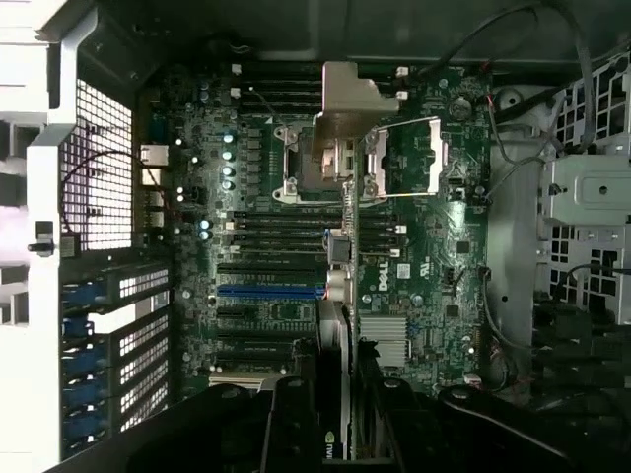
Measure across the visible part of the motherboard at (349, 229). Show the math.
True size ≈ 29.4 cm
Edge pixels: (161, 229), (486, 229)
Size in pixels = 486 - 161 = 325 px
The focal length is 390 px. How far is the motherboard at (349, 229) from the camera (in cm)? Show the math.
Distance = focal length * true size / size in pixels = 390 * 29.4 / 325 = 35.3 cm
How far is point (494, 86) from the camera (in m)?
0.356
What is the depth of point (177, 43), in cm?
31.9
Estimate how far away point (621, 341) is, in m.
0.278
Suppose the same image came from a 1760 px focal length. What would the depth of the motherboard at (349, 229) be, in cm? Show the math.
Distance = focal length * true size / size in pixels = 1760 * 29.4 / 325 = 159.2 cm
